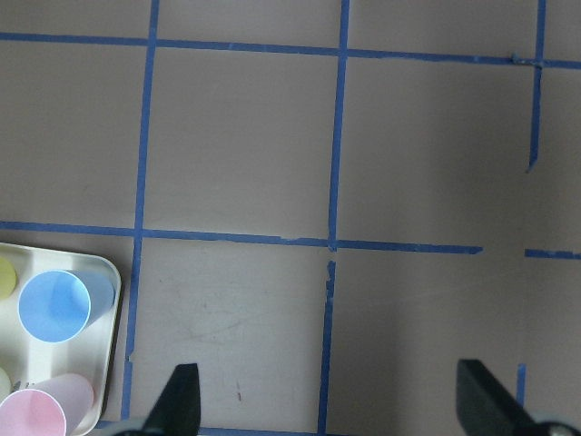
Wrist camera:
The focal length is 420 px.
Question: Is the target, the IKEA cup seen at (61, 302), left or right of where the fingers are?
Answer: left

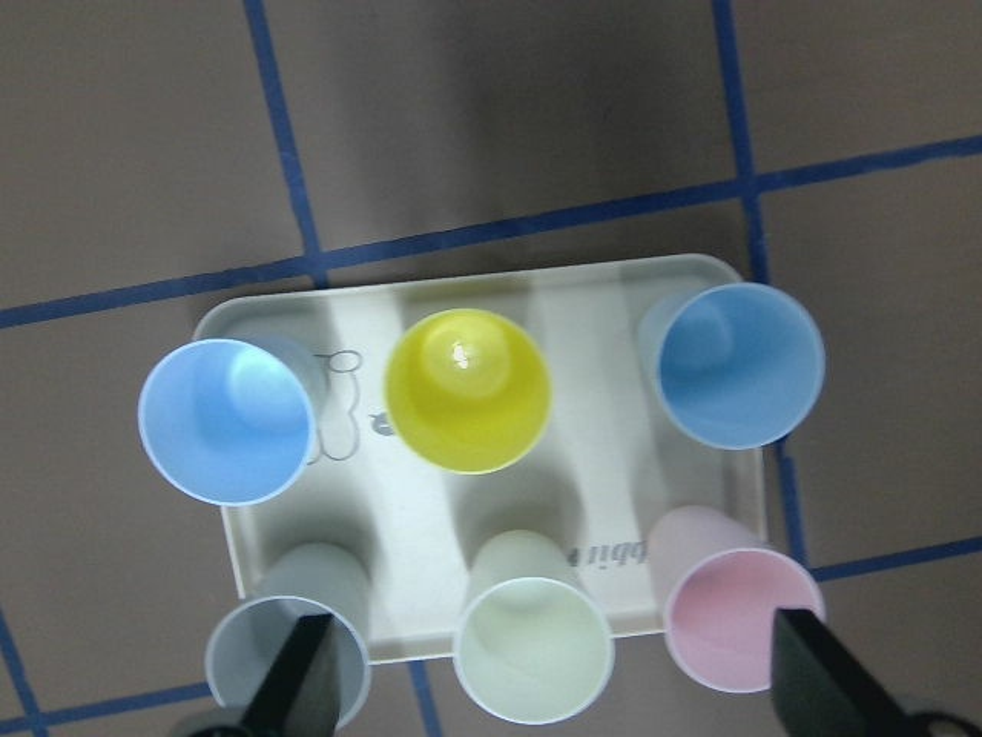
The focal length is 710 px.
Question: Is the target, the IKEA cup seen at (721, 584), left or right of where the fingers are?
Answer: right

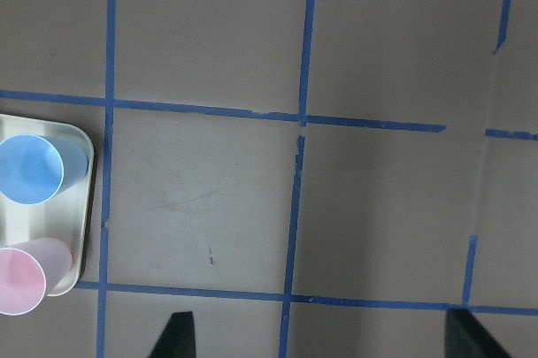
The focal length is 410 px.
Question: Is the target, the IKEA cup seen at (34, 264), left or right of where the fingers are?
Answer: left

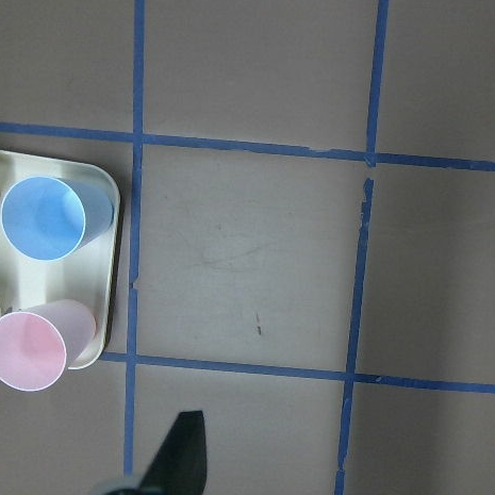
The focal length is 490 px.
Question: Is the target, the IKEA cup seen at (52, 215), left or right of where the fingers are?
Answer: left

